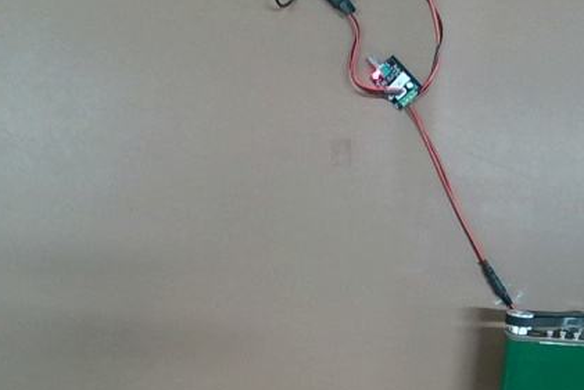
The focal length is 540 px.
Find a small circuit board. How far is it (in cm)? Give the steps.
Position in the image: (390, 74)
Endpoints: (372, 57), (412, 100)
Size in the image = sqrt((412 - 372)^2 + (100 - 57)^2) = 59 px
Actual size: about 6.3 cm
Distance = focal length * actual size / size in the image = 540 * 6.3 / 59 = 57.7 cm
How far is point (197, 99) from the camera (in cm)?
57.7
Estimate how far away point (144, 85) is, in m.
0.573
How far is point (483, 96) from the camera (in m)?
0.587
